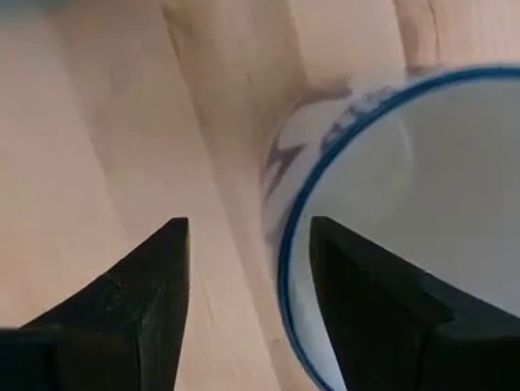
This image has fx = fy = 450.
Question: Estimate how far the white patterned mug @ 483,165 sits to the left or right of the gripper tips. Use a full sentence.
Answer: The sideways correction needed to align the end effector with the white patterned mug @ 483,165 is 0.106 m to the right.

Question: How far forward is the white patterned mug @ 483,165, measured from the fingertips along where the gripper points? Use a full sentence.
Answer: The approach depth from the fingertips to the white patterned mug @ 483,165 is about 0.083 m.

